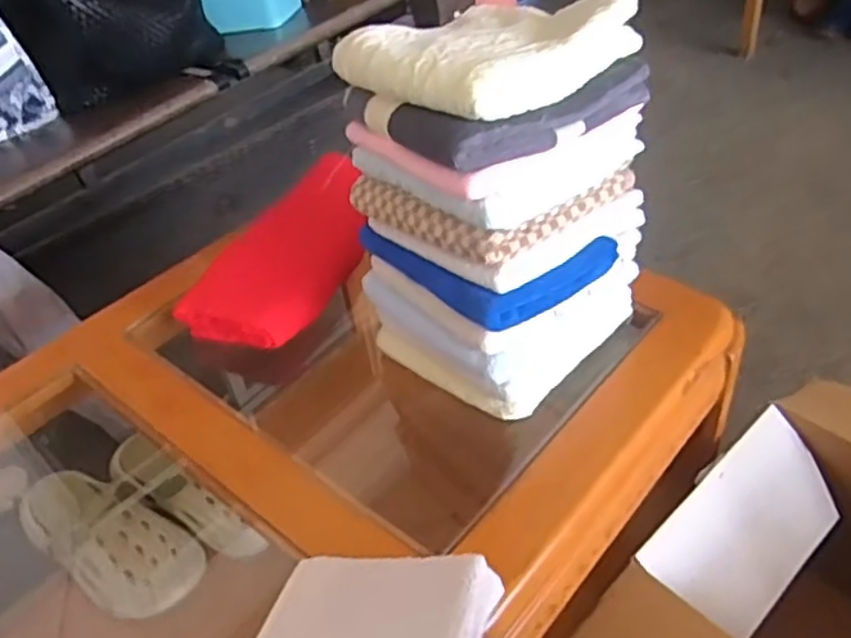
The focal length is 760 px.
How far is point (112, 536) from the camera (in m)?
0.882
